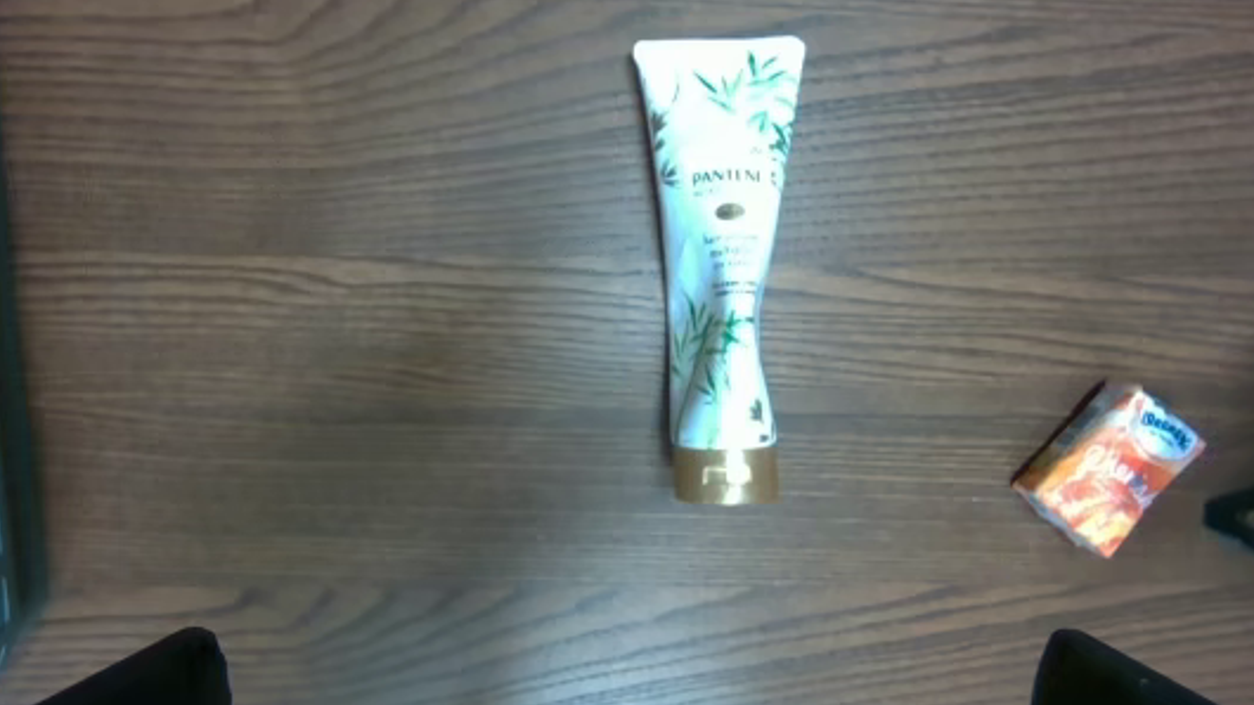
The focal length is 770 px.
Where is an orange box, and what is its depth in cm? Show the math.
Pixel: (1125, 445)
Edge pixels: (1056, 524), (1160, 405)
Apparent size = √((1160 − 1056)² + (524 − 405)²) = 158 px
Real size ≈ 7.4 cm
Distance from the camera = focal length × real size / apparent size = 770 × 7.4 / 158 = 36.1 cm
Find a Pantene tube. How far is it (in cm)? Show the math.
Pixel: (720, 81)
Edge pixels: (719, 41), (719, 502)
Apparent size = 502 − 41 = 461 px
Real size ≈ 20.9 cm
Distance from the camera = focal length × real size / apparent size = 770 × 20.9 / 461 = 34.9 cm
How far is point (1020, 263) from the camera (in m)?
0.39
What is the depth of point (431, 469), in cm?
37.8
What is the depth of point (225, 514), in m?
0.37
